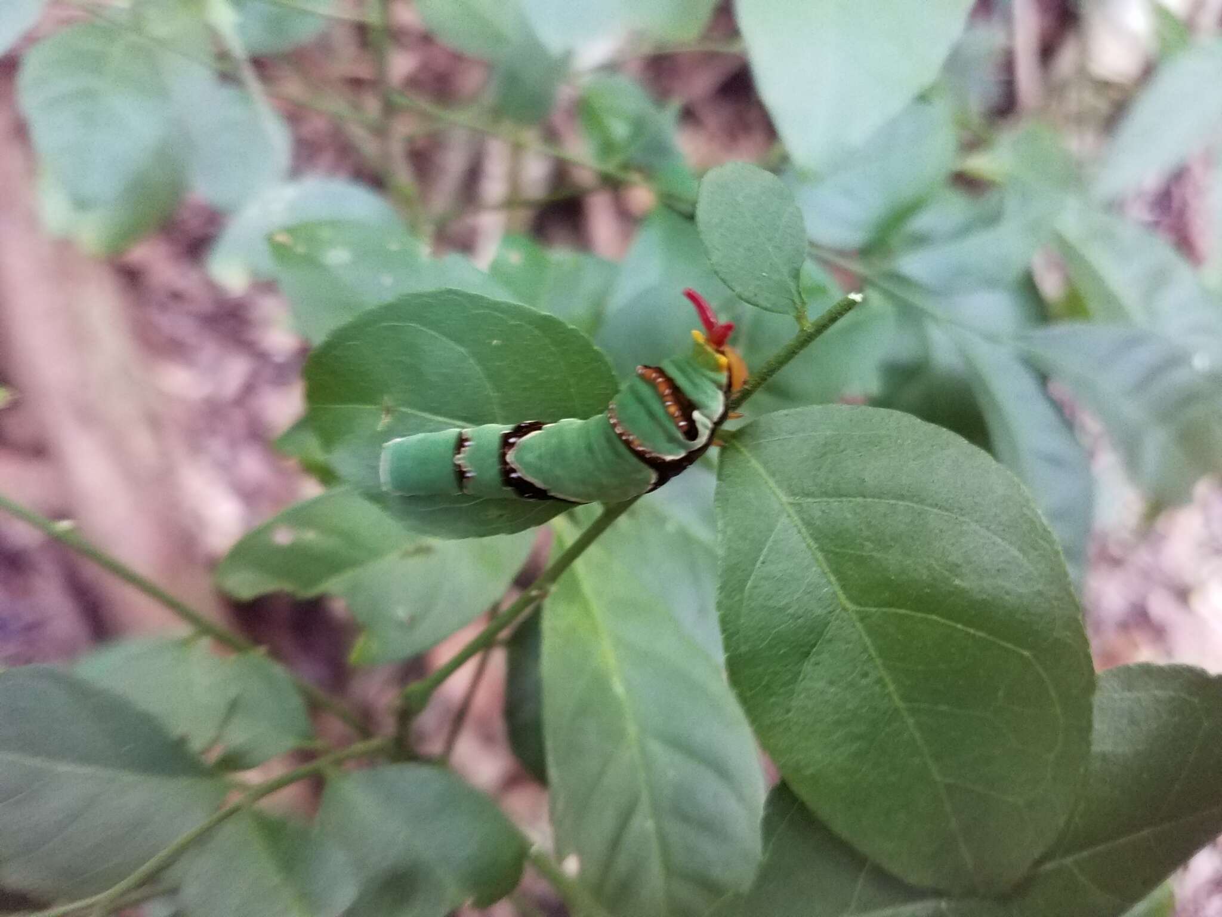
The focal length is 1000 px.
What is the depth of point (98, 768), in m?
0.120
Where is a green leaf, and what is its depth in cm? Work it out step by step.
Position in the image: (904, 641)
Opposite edges: (798, 414), (1014, 879)
Size in the image = √((1014 − 798)² + (879 − 414)²) = 513 px
Real size ≈ 5.3 cm
Distance from the camera = focal length × real size / size in the image = 1000 × 5.3 / 513 = 10.3 cm
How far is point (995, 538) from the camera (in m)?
0.100
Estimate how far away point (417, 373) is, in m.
0.114
